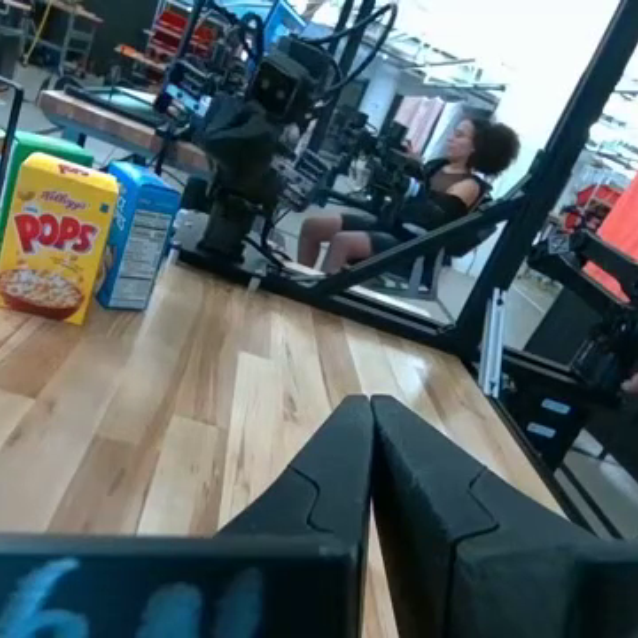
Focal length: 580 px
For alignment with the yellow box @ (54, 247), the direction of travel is left.
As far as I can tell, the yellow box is 45.5 centimetres from the camera.
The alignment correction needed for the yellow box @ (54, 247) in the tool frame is 22.5 centimetres to the left and 4.3 centimetres down.
